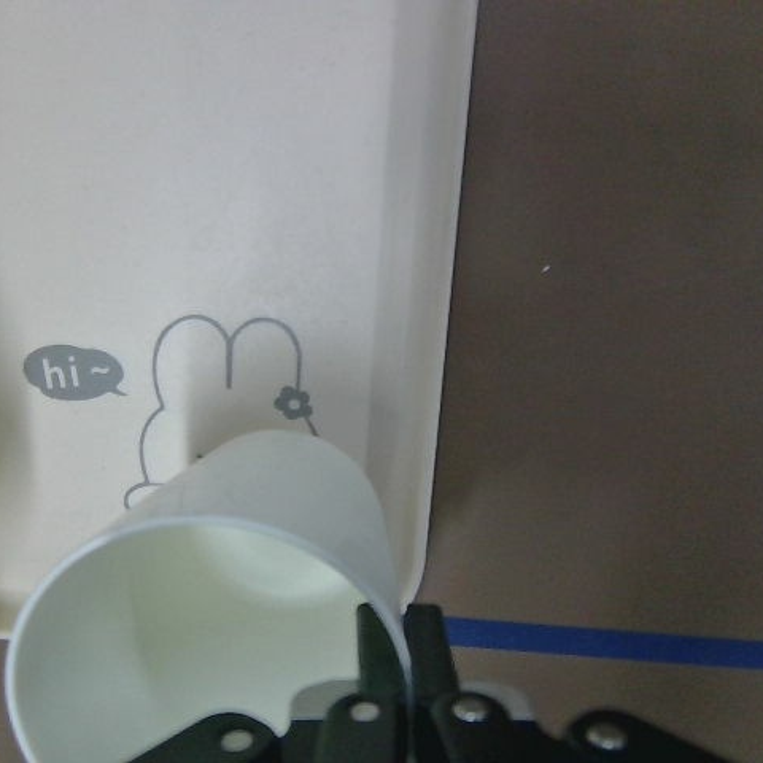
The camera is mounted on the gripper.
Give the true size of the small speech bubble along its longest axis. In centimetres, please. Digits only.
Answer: 2.8
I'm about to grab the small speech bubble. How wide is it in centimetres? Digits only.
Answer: 1.5
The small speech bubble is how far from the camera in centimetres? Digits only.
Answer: 21.0
